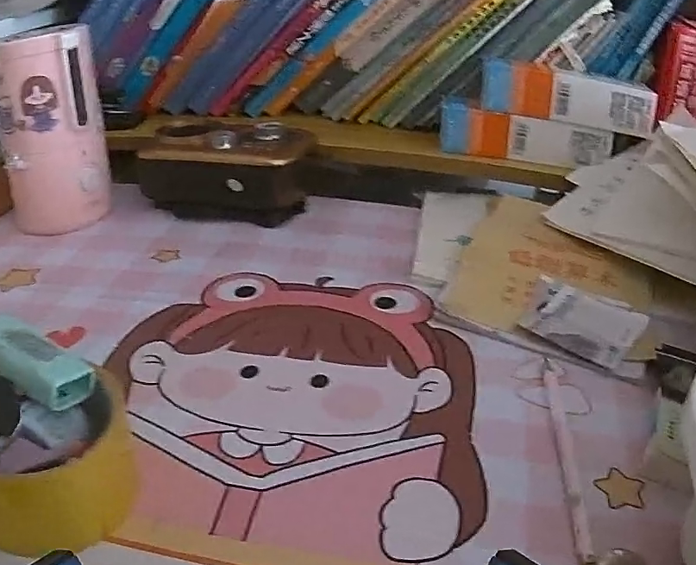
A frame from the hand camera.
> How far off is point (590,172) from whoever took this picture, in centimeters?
48.7
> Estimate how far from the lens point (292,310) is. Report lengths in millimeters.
377
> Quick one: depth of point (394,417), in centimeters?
29.7
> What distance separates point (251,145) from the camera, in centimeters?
47.1
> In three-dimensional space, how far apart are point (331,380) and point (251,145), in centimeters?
22.4
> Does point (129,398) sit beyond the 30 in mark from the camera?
No.
